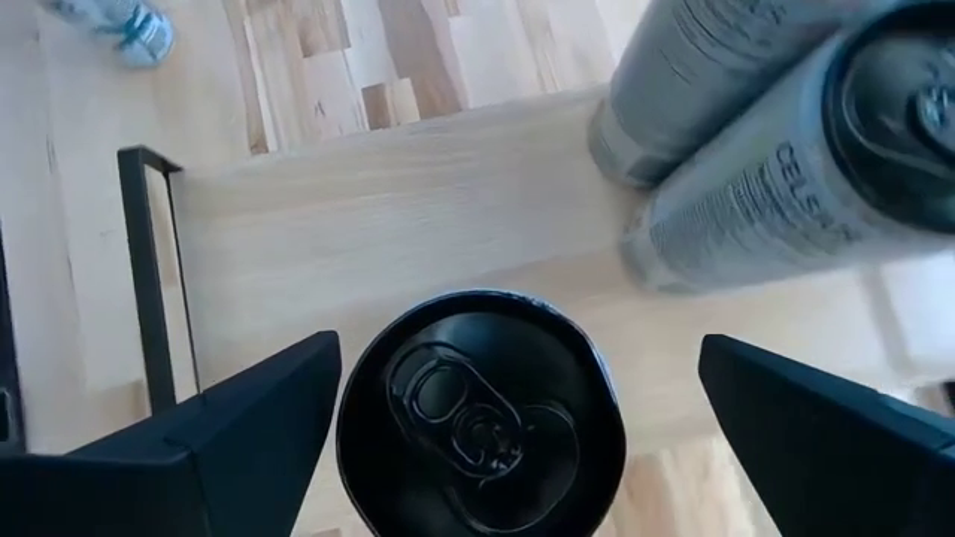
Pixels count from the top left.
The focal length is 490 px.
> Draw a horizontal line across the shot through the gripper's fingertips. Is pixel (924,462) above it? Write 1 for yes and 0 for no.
0
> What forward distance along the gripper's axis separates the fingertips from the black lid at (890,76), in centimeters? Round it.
2
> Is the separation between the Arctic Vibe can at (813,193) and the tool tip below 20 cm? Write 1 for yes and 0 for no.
1
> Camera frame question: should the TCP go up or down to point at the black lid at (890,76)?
up
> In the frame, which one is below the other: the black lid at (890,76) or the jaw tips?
the jaw tips
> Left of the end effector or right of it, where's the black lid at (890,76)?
right
